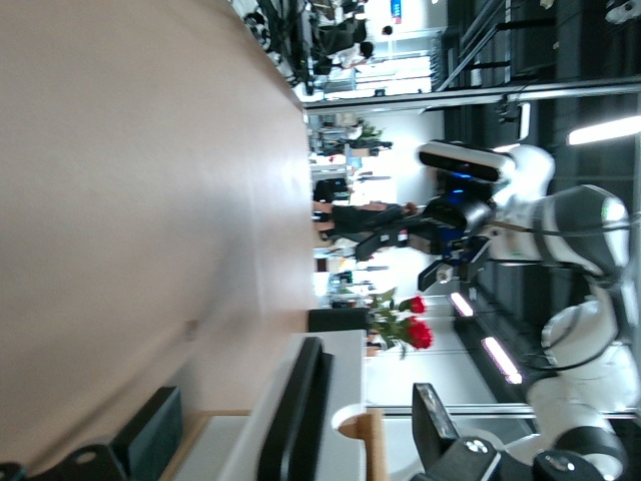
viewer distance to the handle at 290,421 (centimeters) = 21
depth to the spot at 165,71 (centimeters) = 41
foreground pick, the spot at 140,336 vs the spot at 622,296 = spot at 140,336
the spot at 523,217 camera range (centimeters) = 50
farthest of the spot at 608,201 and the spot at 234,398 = spot at 234,398
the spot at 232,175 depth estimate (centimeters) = 60
